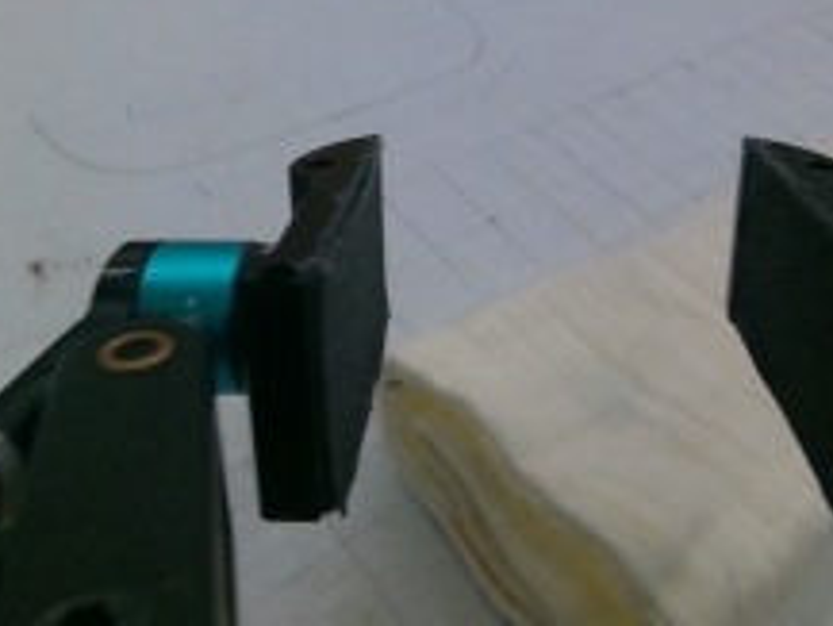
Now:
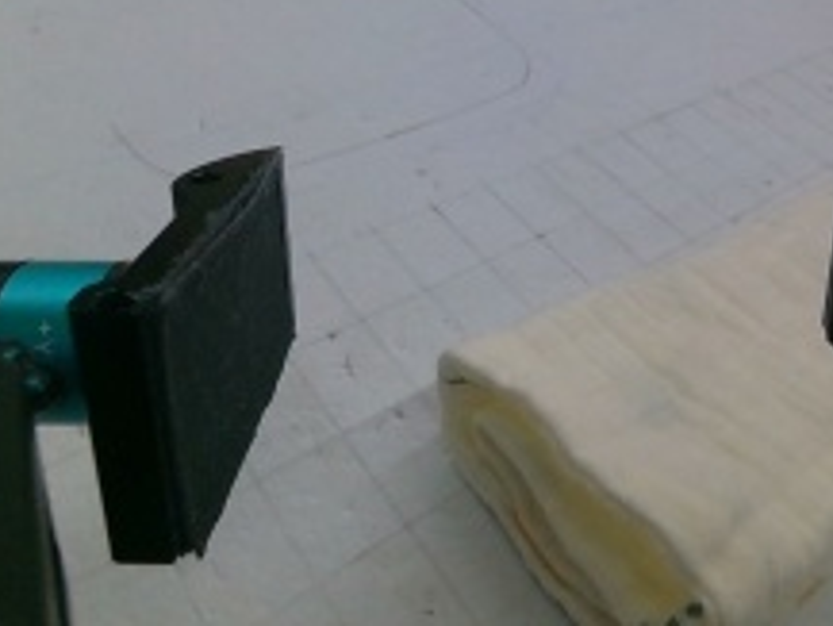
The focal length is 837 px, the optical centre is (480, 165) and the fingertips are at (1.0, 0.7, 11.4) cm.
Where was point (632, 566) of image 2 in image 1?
[584, 584]
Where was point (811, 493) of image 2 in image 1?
[778, 495]
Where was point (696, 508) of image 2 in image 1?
[651, 521]
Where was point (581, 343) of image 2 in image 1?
[530, 338]
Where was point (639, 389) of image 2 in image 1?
[591, 387]
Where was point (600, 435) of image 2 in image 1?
[547, 442]
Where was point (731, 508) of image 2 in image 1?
[689, 519]
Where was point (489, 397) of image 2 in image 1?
[427, 402]
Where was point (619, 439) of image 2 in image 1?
[568, 446]
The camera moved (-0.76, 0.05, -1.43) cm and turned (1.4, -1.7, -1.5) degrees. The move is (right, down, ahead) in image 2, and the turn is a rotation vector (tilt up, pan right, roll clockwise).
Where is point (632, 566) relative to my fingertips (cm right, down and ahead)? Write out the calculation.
Match in image 1: (584, 584)
Lens distortion: small
Without the rotation = (584, 584) rotated by (-1.4, 1.7, 1.5) degrees = (599, 615)
Parallax in y = 615 - 566 = 49 px
Pixels from centre = 615 - 165 = 450 px
Depth = (focal length * move down - pixels from centre * move ahead) / parallax = (837 * 0.05 - 450 * (-1.43)) / 49 = (41.85 - (-643.5)) / 49 = 685.35 / 49 = 14.0 cm
Right of the camera = (x - centre x) * depth / focal length = (632 - 480) * 14.0 / 837 = 2.5 cm
Down from the camera = (y - centre y) * depth / focal length = (566 - 165) * 14.0 / 837 = 6.7 cm
From the fingertips = (right, down, depth) - fingertips = (2.5, 6.7, 14.0) - (1.0, 0.7, 11.4) = (1.5, 6.0, 2.6) cm
Between the fingers? no
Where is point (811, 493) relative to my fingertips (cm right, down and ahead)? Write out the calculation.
Match in image 1: (778, 495)
Lens distortion: small
Without the rotation = (778, 495) rotated by (-1.4, 1.7, 1.5) degrees = (800, 531)
Parallax in y = 531 - 493 = 38 px
Pixels from centre = 531 - 165 = 366 px
Depth = (focal length * move down - pixels from centre * move ahead) / parallax = (837 * 0.05 - 366 * (-1.43)) / 38 = (41.85 - (-523.38)) / 38 = 565.23 / 38 = 14.9 cm
Right of the camera = (x - centre x) * depth / focal length = (811 - 480) * 14.9 / 837 = 5.9 cm
Down from the camera = (y - centre y) * depth / focal length = (493 - 165) * 14.9 / 837 = 5.8 cm
From the fingertips = (right, down, depth) - fingertips = (5.9, 5.8, 14.9) - (1.0, 0.7, 11.4) = (4.9, 5.1, 3.5) cm
Between the fingers? no
